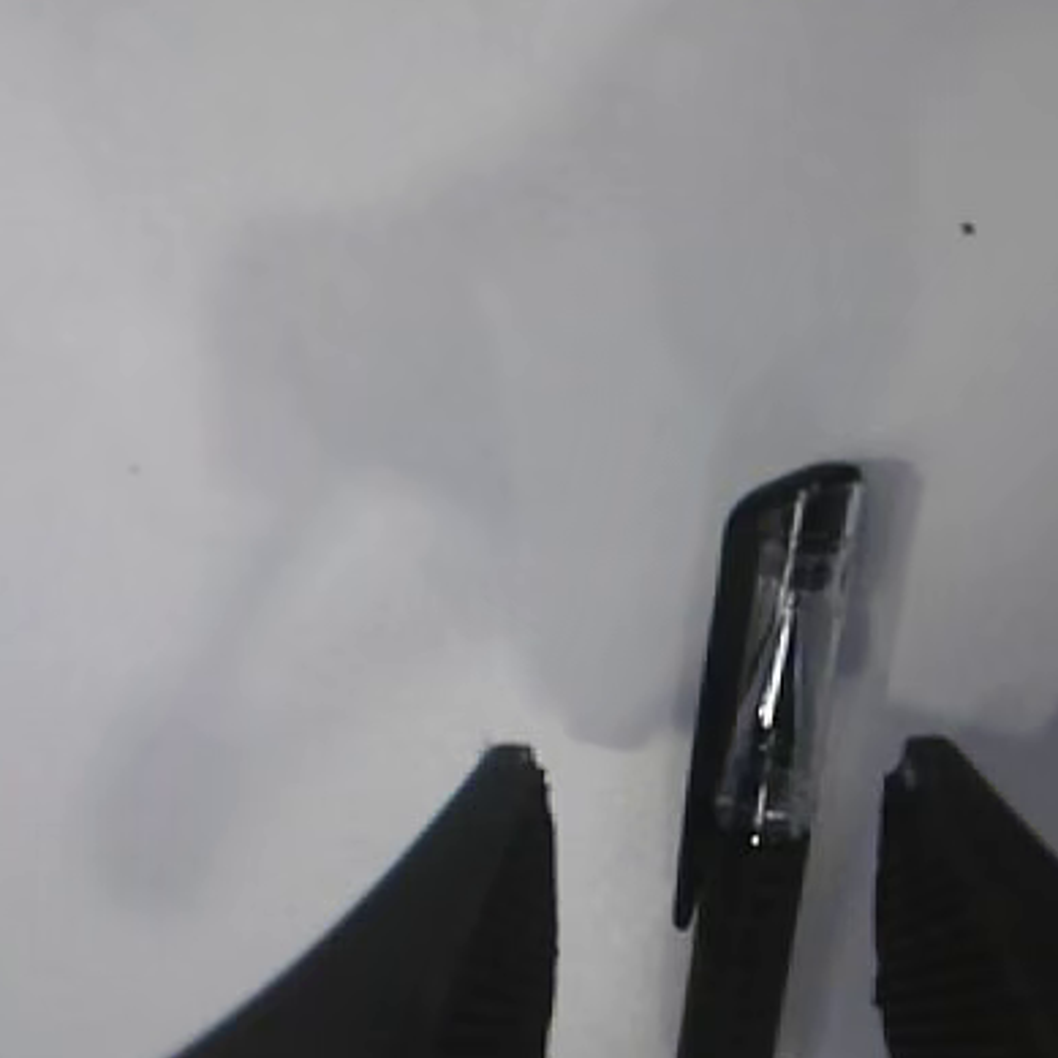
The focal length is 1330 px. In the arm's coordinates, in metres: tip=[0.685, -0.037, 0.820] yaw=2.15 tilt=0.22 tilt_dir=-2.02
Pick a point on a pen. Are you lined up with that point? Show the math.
Pen: at (765, 798)
Spot straight below the gripper: (723, 711)
Error right in the picture ≈ 0.005 m
Error up in the picture ≈ -0.009 m
Picture right, in the arm's axes = (cos(yaw), sin(yaw)) = (cos(2.15), sin(2.15)) = (-0.547, 0.837)
Picture up, in the arm's axes = (-sin(yaw), cos(yaw)) = (-0.837, -0.547)
Move = error right * picture right + error up * picture up = 0.005 * (-0.547, 0.837) + (-0.009) * (-0.837, -0.547) = (0.005, 0.009) m
Goal = tip + move = (0.685, -0.037) + (0.005, 0.009) = (0.690, -0.028) m
Length of the move = sqrt(0.005^2 + 0.009^2) = 0.010 m
Lined up (within 0.02 m)? 0.010 < 0.02, so yes
